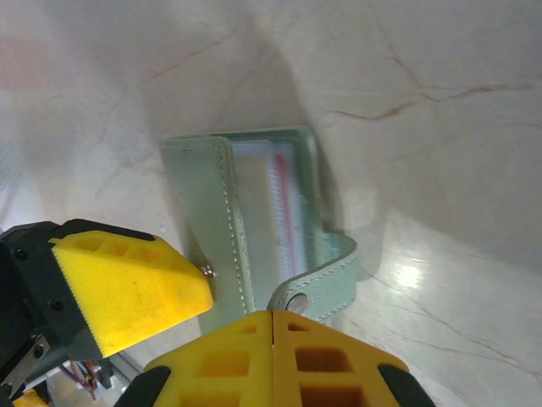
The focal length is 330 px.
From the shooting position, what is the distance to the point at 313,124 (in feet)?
0.40

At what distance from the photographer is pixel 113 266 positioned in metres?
0.13

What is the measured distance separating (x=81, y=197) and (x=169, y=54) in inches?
7.29

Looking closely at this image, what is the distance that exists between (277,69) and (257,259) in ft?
0.24

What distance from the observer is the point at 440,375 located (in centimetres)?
11.9

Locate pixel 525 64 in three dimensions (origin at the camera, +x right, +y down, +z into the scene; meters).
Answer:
(0.063, -0.034, 0.081)

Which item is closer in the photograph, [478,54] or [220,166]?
[478,54]

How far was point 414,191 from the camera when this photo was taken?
0.350ft

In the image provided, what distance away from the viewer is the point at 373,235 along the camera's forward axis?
120 millimetres

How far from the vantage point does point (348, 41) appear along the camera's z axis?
0.11 m

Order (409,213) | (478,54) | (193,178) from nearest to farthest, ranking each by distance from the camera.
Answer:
(478,54)
(409,213)
(193,178)

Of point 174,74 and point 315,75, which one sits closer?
point 315,75

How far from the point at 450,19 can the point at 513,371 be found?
0.349 feet

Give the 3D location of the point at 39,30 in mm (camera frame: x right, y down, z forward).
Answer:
(-173, -132, 250)

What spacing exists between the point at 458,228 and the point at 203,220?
0.09 metres

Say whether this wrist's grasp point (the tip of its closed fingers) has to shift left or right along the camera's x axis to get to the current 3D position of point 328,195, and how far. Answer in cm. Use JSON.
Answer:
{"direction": "right", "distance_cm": 2.2}

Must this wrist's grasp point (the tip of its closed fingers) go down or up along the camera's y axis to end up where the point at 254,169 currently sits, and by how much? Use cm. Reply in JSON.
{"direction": "up", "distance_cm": 4.8}

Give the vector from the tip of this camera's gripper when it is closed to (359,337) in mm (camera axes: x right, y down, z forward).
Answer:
(37, 20, 45)

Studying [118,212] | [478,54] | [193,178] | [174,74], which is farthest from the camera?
[118,212]

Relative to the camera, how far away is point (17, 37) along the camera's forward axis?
0.923 feet

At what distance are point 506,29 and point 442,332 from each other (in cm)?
9.4

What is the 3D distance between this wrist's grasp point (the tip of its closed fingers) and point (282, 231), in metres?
0.04

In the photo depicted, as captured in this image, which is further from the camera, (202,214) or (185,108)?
(185,108)

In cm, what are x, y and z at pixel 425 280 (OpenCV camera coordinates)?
(5.4, 2.6, 11.3)

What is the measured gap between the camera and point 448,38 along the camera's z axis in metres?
0.09

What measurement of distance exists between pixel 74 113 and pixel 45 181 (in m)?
0.14

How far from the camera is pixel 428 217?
106 mm
